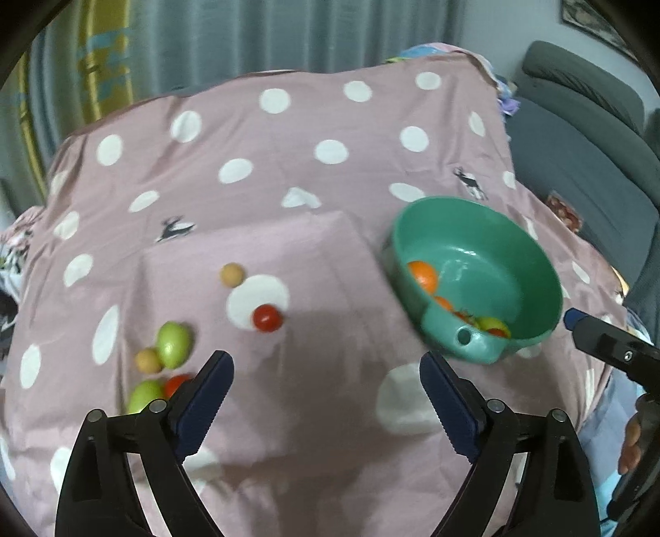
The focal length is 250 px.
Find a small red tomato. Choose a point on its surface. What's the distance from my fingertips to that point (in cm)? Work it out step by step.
Where the fingertips would meet: pixel (327, 348), depth ≈ 13.1 cm
Small red tomato: pixel (267, 318), depth ≈ 22.9 cm
Ahead = object depth − fingertip depth = 22.9 − 13.1 = 9.8 cm
Right of the fingertips ≈ -5.6 cm
Down from the fingertips ≈ -0.1 cm
Distance = √(ahead² + right² + down²) = √(9.8² + (-5.6)² + (-0.1)²) = 11.3 cm
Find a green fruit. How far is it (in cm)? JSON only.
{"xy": [174, 345], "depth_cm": 19.8}
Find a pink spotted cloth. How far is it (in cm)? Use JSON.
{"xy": [330, 123], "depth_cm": 48.5}
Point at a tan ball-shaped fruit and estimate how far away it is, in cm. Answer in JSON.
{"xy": [232, 275], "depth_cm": 26.5}
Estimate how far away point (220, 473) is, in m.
0.15
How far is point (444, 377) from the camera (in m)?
0.09
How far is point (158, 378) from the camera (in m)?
0.19
